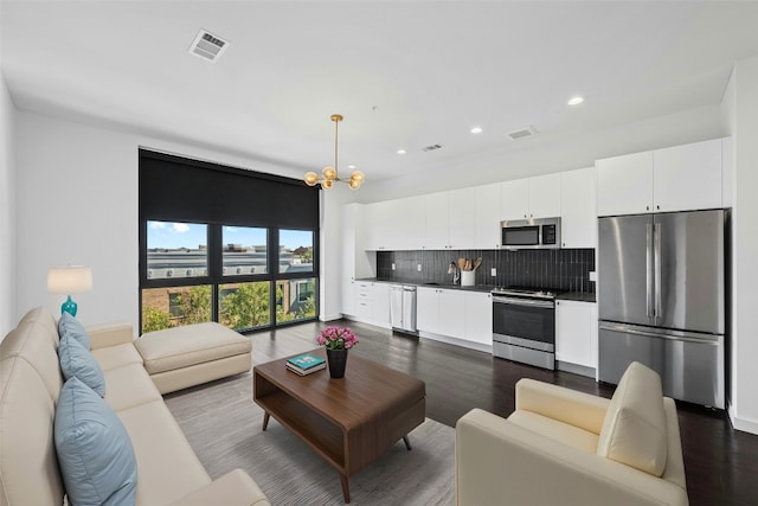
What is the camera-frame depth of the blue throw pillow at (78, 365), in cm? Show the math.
Edge pixels: (63, 336), (102, 398)
Actual span across the view ≈ 44.0 cm
Span in the image = √((102 − 63)² + (398 − 336)²) = 73 px
Focal length ≈ 320 px
Distance from the camera = focal length × actual span / span in the image = 320 × 44.0 / 73 = 192.9 cm
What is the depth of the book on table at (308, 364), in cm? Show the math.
Edge pixels: (287, 368), (325, 359)
Actual span across the view ≈ 32.1 cm
Span in the image = √((325 − 287)² + (368 − 359)²) = 39 px
Distance from the camera = focal length × actual span / span in the image = 320 × 32.1 / 39 = 263.4 cm
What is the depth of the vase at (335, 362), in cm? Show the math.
Edge pixels: (337, 349), (337, 379)
Actual span across the view ≈ 23.1 cm
Span in the image = 379 − 349 = 30 px
Distance from the camera = focal length × actual span / span in the image = 320 × 23.1 / 30 = 246.4 cm
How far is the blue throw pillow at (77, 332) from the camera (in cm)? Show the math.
Edge pixels: (58, 329), (90, 341)
Actual span across the view ≈ 26.5 cm
Span in the image = √((90 − 58)² + (341 − 329)²) = 34 px
Distance from the camera = focal length × actual span / span in the image = 320 × 26.5 / 34 = 249.4 cm
